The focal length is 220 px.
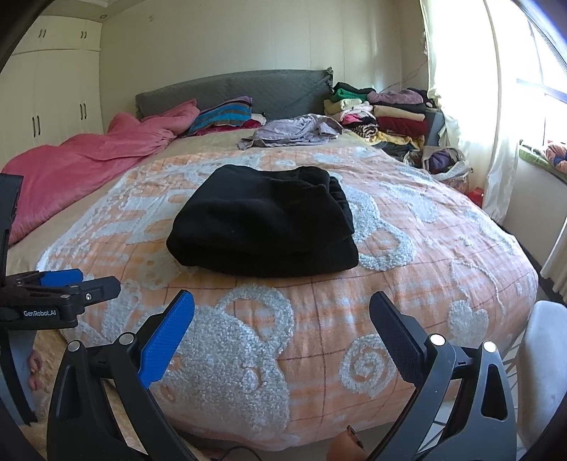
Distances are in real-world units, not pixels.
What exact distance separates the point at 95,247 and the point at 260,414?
354 mm

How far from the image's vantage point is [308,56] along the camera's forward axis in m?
1.822

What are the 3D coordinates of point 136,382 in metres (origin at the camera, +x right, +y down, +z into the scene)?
(-0.045, 0.046, 0.043)

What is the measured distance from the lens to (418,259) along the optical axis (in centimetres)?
23.0

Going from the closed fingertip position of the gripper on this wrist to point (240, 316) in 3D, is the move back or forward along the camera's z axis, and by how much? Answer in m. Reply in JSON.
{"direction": "forward", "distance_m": 0.068}

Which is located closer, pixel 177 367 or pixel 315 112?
pixel 177 367

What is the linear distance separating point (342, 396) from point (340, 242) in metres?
0.157

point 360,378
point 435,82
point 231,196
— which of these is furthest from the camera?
point 435,82

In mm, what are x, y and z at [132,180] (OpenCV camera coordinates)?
(-514, -180, 603)

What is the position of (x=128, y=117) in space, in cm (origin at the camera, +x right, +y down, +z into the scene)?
(-123.1, -92.3, 122.9)

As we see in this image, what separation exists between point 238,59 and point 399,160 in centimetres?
195.4

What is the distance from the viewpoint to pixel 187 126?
164.7 centimetres

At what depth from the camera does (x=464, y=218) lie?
1.042 ft

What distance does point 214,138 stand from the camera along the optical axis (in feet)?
4.398

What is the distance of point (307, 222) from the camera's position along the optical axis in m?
0.201

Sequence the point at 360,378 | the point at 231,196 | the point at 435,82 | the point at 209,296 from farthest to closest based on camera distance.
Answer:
the point at 435,82, the point at 231,196, the point at 209,296, the point at 360,378

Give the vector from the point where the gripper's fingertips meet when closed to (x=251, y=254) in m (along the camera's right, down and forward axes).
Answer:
(-0.031, -0.016, 0.079)

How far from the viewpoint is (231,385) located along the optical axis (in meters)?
0.159

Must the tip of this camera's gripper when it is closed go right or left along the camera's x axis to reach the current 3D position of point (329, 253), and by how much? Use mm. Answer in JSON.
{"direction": "right", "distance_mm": 46}

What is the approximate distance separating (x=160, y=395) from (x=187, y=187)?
17.18 inches

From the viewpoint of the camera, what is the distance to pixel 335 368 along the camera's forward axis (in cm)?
16.7

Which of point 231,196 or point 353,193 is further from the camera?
point 353,193

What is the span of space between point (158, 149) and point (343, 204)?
132.3 cm

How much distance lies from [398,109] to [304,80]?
3.226ft

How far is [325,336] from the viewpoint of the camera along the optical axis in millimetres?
181

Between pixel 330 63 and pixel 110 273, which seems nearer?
pixel 110 273

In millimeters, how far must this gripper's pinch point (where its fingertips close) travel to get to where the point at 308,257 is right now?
87
